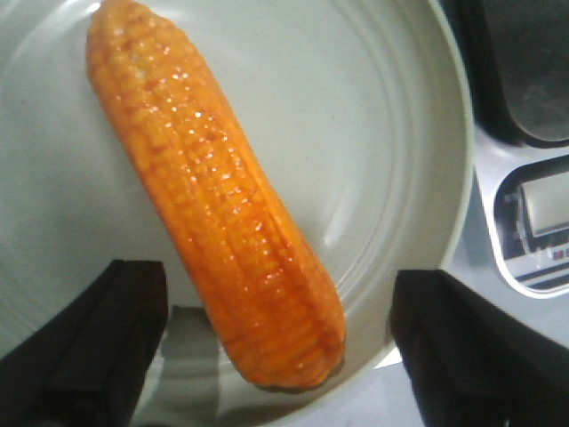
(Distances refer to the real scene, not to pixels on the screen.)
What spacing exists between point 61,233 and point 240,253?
0.070 meters

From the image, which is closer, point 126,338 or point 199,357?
point 126,338

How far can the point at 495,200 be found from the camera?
0.542ft

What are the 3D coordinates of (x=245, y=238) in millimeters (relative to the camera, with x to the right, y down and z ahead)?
(-12, 13, 127)

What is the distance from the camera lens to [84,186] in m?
0.155

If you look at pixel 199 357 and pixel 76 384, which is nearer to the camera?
pixel 76 384

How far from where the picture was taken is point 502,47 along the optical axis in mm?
154

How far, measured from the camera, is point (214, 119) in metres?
0.130

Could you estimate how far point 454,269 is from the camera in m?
0.186

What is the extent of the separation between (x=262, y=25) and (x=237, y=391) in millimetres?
136

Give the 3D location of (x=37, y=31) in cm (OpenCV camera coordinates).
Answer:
(-8.7, -5.7, 15.4)

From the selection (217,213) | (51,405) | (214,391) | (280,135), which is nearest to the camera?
(51,405)

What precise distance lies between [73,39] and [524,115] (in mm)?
162

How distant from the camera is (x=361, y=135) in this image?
0.572 ft

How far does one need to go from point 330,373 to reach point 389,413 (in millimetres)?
53

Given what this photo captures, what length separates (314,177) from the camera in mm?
171

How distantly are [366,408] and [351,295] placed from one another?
0.051 m

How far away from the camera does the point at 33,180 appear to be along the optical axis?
15.2cm

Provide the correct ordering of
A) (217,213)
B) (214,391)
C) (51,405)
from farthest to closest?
(214,391) > (217,213) > (51,405)

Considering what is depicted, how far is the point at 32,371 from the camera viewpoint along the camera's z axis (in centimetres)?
7.1

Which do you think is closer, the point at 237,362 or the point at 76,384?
the point at 76,384

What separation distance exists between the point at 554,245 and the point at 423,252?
0.179ft

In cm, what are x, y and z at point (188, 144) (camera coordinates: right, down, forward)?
(-2.8, -1.4, 12.7)
